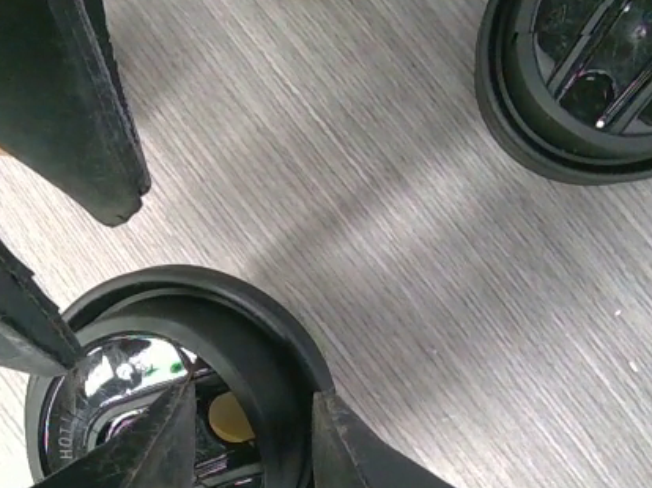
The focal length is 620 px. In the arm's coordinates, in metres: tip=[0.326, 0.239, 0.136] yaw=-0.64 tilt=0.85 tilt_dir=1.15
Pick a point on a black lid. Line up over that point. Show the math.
Black lid: pixel (622, 63)
Spot straight below the gripper: (250, 406)
Gap right in the image: about 0.098 m
Gap up in the image: about 0.098 m
Image right, in the arm's axes = (cos(yaw), sin(yaw)) = (cos(-0.64), sin(-0.64)) = (0.802, -0.597)
Image up, in the arm's axes = (-sin(yaw), cos(yaw)) = (0.597, 0.802)
Move = gap right * image right + gap up * image up = 0.098 * (0.802, -0.597) + 0.098 * (0.597, 0.802) = (0.137, 0.020) m
Goal = tip + move = (0.326, 0.239) + (0.137, 0.020) = (0.463, 0.259) m
Distance to move = sqrt(0.137^2 + 0.020^2) = 0.138 m
Already lined up (within 0.02 m)? 0.138 >= 0.02, so no
